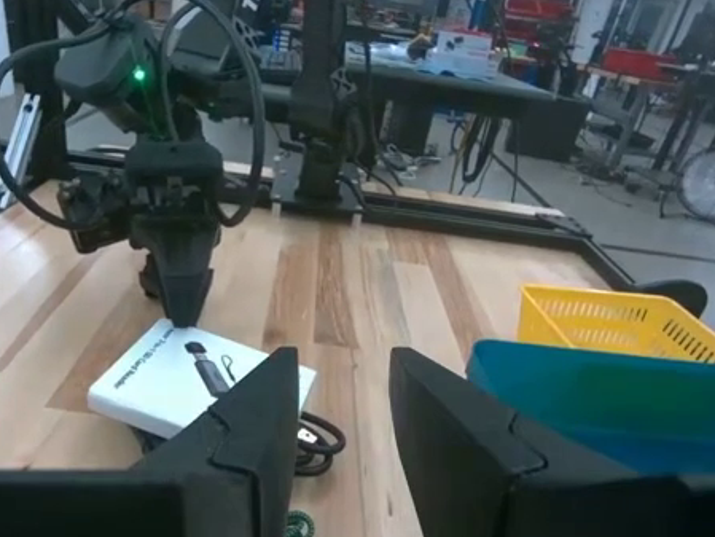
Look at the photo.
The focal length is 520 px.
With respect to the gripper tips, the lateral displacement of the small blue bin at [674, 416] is 0.272 m right.
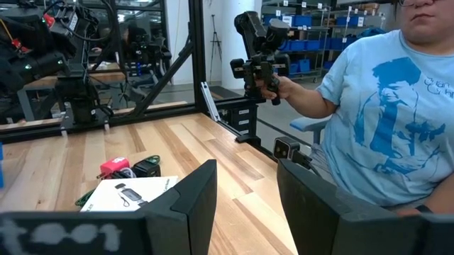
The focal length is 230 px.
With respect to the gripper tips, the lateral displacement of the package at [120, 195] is 0.155 m left.
